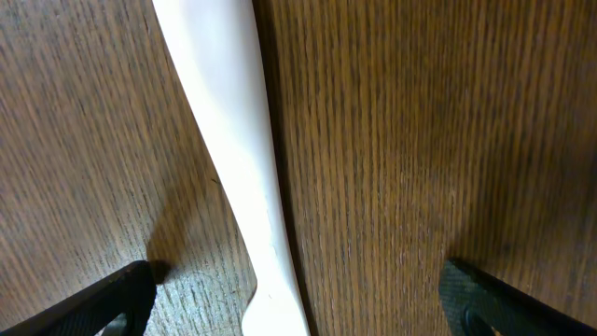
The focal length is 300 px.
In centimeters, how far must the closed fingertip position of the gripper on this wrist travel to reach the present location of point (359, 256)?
2.1

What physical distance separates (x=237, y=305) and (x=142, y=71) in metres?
0.079

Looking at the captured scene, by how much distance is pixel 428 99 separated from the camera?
0.081m

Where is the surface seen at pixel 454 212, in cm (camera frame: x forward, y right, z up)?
(9.1, 4.7, -1.3)

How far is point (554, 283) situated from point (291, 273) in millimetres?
87

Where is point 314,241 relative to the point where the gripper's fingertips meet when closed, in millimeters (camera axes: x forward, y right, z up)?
(0, 6, 11)

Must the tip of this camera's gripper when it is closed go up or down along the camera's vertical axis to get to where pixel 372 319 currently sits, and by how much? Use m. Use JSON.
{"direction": "down", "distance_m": 0.018}

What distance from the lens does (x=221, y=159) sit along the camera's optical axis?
3.32 inches

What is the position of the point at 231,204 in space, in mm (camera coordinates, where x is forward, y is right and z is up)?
(88, -20, -10)

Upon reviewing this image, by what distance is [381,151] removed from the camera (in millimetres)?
86

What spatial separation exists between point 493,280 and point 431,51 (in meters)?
0.060

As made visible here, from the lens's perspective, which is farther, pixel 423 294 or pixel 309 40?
pixel 423 294

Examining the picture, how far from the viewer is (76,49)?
0.079 meters

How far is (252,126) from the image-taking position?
0.269 feet

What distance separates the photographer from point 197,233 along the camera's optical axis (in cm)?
9.5

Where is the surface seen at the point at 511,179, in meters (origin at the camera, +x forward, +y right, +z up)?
(0.088, 0.062, -0.003)

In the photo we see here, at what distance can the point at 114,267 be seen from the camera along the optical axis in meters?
0.099

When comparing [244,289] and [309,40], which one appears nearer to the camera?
[309,40]

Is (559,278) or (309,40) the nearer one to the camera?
(309,40)

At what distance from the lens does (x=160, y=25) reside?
76mm

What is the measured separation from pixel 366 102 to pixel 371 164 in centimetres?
1.8

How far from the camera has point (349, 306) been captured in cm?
10.2

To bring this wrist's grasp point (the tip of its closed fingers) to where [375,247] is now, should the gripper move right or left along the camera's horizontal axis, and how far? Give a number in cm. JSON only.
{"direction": "right", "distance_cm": 2.5}
